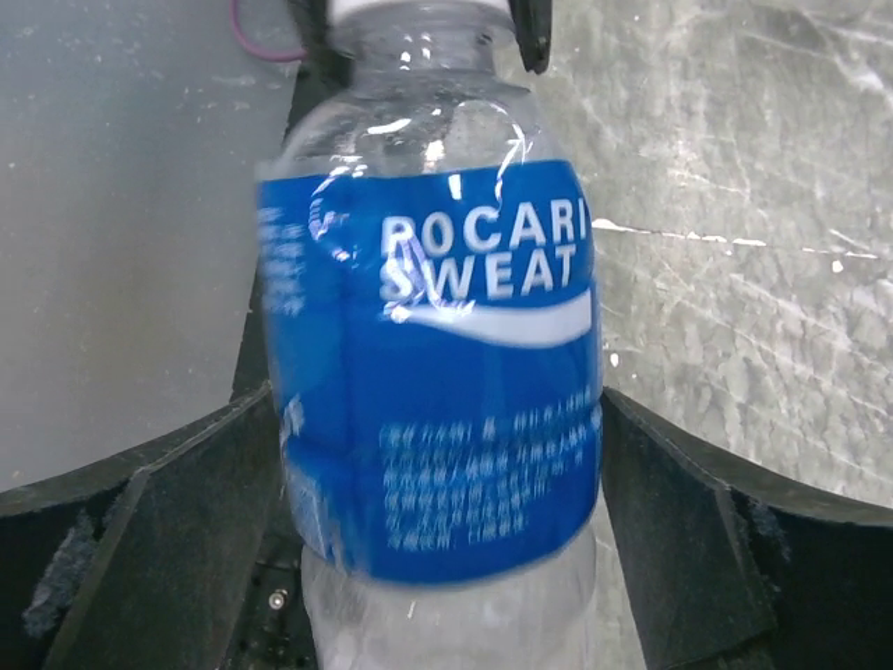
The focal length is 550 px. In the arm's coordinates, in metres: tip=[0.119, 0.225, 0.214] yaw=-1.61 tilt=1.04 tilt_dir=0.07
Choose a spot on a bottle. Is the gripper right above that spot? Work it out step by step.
Bottle: pixel (426, 233)
Where the gripper would land: (437, 400)
Offset right in the image ≈ 0.014 m
Offset up in the image ≈ 0.022 m
Image right, in the arm's axes = (cos(yaw), sin(yaw)) = (cos(-1.61), sin(-1.61)) = (-0.039, -0.999)
Image up, in the arm's axes = (-sin(yaw), cos(yaw)) = (0.999, -0.039)
Move = offset right · image right + offset up · image up = 0.014 · (-0.039, -0.999) + 0.022 · (0.999, -0.039) = (0.021, -0.015) m
New position = tip + move = (0.119, 0.225) + (0.021, -0.015) = (0.140, 0.210) m
Length of the move = √(0.021² + (-0.015)²) = 0.026 m
Lined up (within 0.02 m)? 0.026 ≥ 0.02, so no
